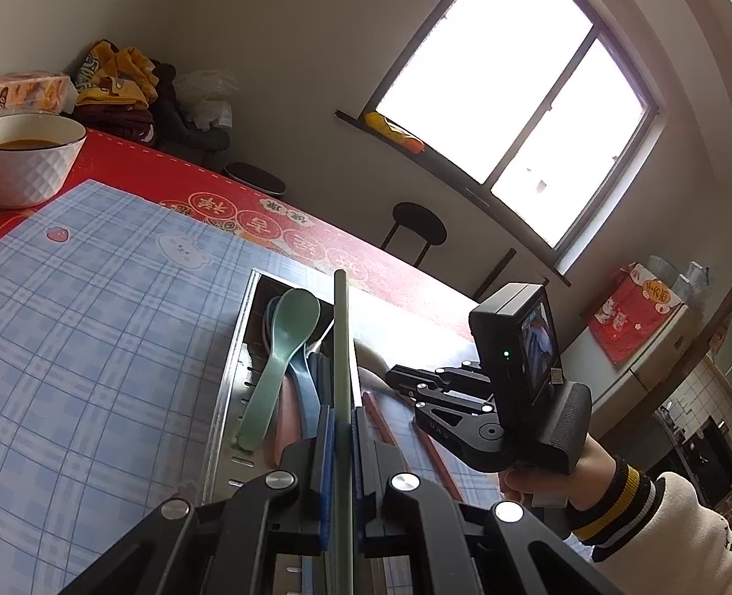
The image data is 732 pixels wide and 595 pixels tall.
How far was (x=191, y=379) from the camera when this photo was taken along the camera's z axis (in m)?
0.20

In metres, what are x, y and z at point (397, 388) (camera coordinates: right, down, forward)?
(0.029, 0.082, 0.299)

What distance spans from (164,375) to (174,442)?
51 mm

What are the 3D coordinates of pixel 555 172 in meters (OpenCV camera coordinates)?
(1.040, -0.699, 1.556)

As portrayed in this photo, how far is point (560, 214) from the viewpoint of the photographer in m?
1.71

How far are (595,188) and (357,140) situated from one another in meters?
1.49

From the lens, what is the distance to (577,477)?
0.562 ft

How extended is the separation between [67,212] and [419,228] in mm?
1244

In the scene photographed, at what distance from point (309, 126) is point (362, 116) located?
20.9 centimetres

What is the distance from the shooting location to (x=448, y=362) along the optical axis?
1.482 feet

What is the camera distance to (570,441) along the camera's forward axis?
0.17 m

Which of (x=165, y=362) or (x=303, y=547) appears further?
(x=165, y=362)

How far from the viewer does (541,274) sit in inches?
67.14

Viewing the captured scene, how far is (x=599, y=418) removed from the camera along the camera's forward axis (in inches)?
61.77

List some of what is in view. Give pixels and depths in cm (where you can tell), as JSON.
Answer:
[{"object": "green chopstick", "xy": [340, 359], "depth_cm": 12.4}, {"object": "steel tray", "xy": [233, 403]}, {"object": "white bowl", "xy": [28, 158]}]

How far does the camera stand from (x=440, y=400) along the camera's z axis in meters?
0.25

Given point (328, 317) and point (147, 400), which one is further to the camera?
point (328, 317)

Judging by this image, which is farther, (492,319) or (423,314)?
(423,314)
